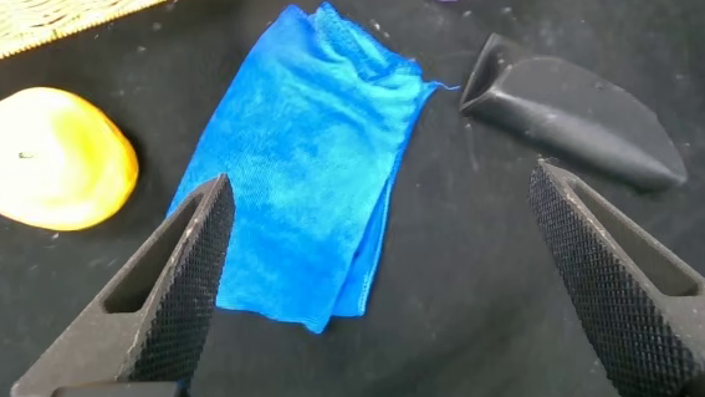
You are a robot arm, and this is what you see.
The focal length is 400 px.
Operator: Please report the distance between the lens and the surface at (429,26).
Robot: 296 mm
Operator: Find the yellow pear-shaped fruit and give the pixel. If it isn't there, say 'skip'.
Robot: (46,157)
